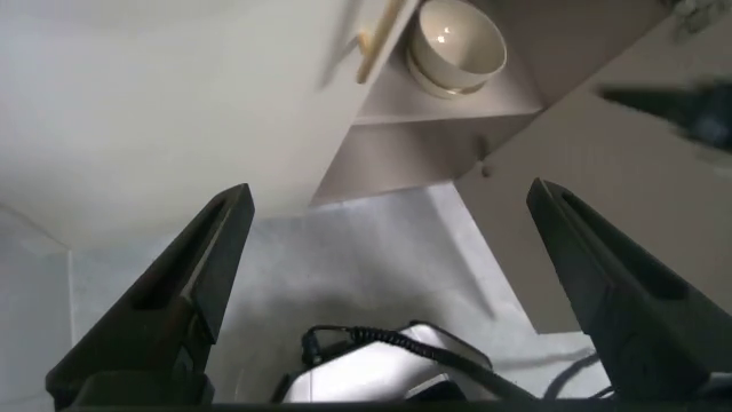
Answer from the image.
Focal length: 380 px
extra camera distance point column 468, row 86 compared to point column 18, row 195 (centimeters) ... 15.9
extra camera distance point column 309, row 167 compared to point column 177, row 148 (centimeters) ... 16.4
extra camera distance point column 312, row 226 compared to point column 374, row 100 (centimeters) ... 33.6
